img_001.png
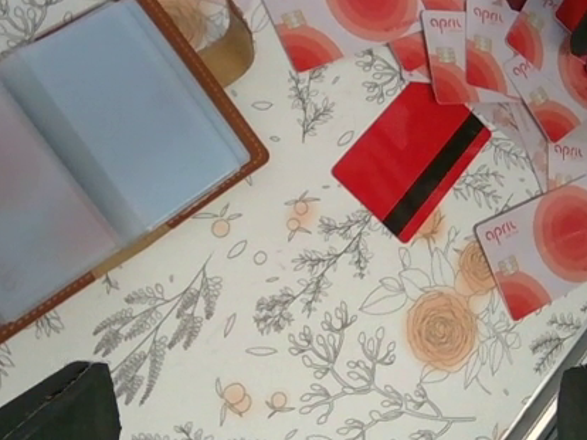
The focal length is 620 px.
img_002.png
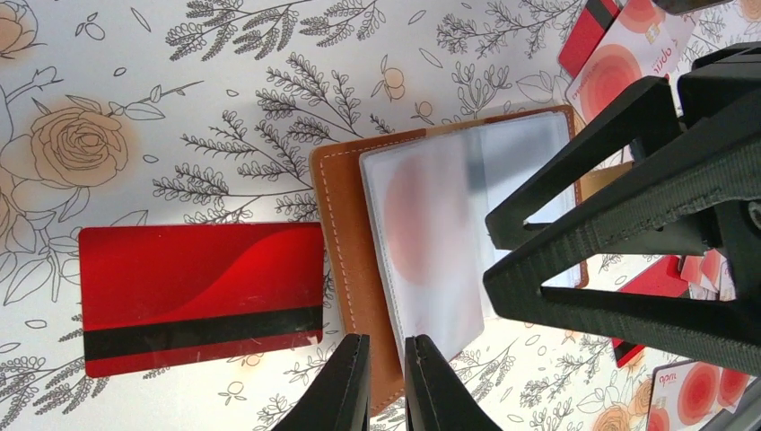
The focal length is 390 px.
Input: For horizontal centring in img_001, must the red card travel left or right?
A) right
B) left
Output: B) left
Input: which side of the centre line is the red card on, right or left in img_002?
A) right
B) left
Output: B) left
